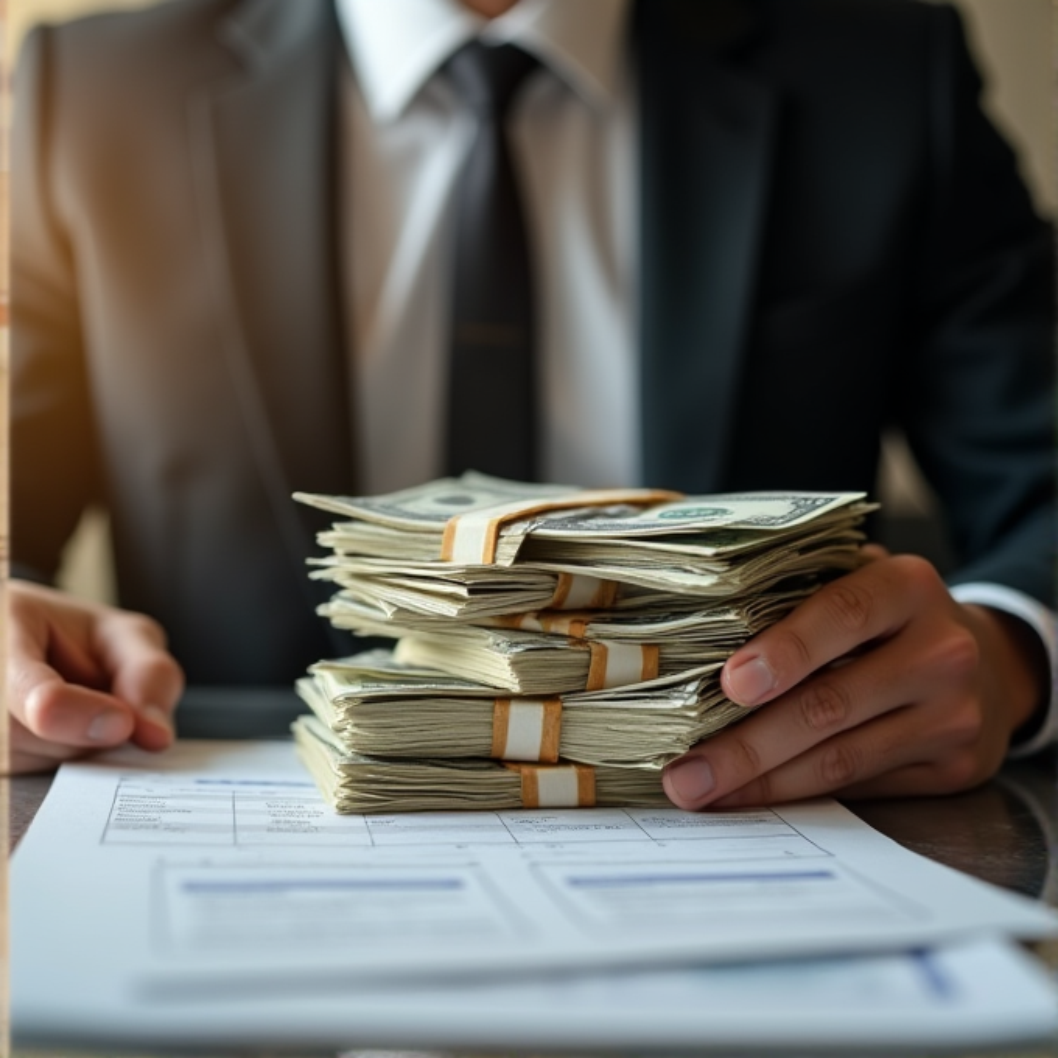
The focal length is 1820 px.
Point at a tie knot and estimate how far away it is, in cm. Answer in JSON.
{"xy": [489, 75], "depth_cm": 97.8}
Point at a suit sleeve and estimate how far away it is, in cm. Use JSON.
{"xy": [44, 336], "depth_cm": 101.0}
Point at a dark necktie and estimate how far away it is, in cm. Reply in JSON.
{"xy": [490, 280], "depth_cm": 96.3}
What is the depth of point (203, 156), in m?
0.968
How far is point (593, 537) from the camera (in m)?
0.598
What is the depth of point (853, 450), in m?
1.021
